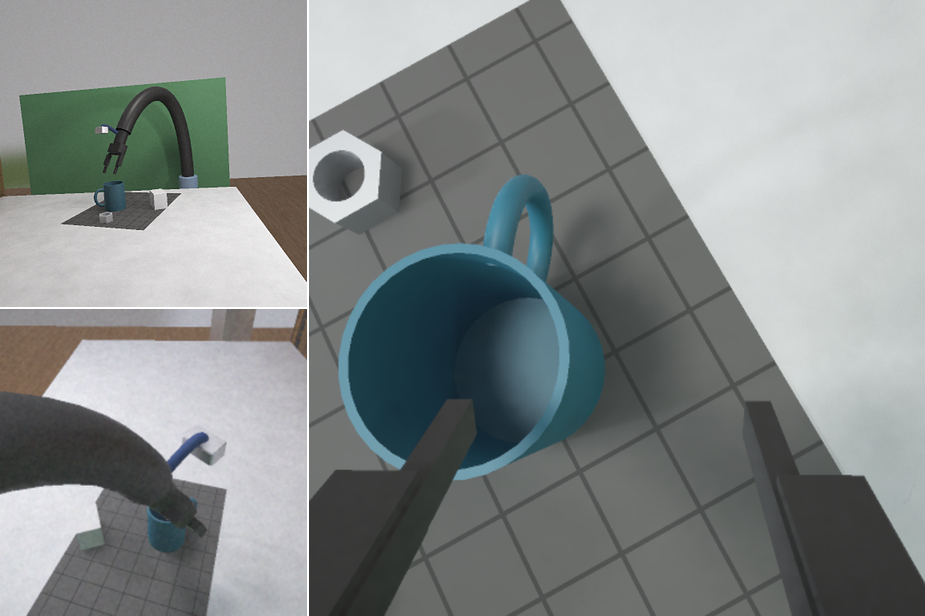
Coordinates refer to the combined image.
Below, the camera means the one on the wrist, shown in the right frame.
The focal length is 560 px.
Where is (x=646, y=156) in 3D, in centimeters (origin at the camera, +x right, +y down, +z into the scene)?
(1.5, -7.2, 26.9)

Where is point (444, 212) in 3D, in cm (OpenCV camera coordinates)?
(-8.4, -4.6, 27.5)

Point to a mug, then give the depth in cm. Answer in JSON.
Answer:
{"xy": [472, 344], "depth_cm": 26.0}

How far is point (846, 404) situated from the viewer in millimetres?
244

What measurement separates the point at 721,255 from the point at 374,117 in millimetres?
186

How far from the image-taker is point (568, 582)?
244mm

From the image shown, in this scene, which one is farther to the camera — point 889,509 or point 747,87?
point 747,87

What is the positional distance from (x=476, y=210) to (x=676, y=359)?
0.393 feet

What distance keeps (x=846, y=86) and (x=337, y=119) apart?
0.826 feet

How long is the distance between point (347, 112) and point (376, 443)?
0.636 feet

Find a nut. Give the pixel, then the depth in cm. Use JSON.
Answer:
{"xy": [332, 172], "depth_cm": 27.4}

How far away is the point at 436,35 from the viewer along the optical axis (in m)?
0.291

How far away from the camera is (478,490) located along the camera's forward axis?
254mm

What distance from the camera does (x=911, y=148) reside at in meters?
0.258

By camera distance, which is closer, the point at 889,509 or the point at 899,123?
the point at 889,509

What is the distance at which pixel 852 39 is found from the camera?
10.58 inches

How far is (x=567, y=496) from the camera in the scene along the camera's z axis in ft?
0.818

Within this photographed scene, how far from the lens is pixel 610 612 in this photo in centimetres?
24.1
